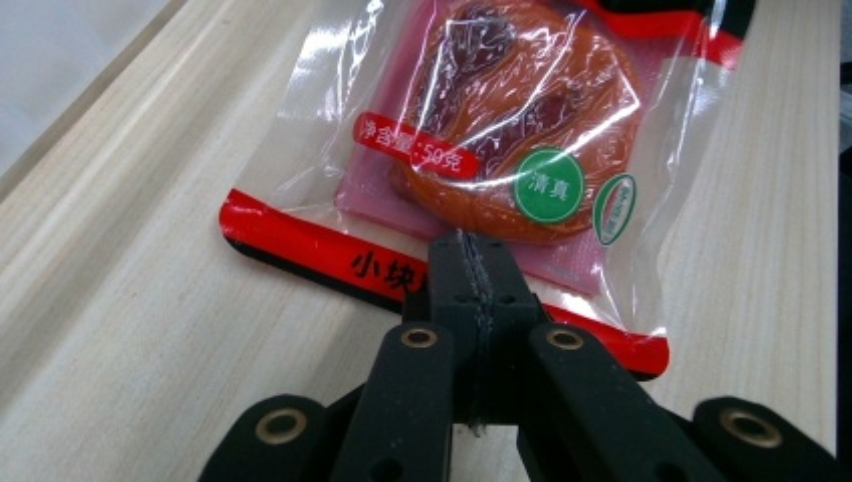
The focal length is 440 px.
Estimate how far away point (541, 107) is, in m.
0.108
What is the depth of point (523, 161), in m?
0.106
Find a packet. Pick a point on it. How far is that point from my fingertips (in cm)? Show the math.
Where the fingertips would meet: pixel (465, 266), depth ≈ 11.2 cm
Packet: pixel (505, 119), depth ≈ 10.7 cm
Forward = object depth - fingertip depth = 10.7 - 11.2 = -0.5 cm
Right of the fingertips ≈ 0.9 cm
Down from the fingertips ≈ -3.6 cm
Total distance = sqrt(forward^2 + right^2 + down^2) = sqrt((-0.5)^2 + 0.9^2 + (-3.6)^2) = 3.7 cm
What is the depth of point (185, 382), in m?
0.097
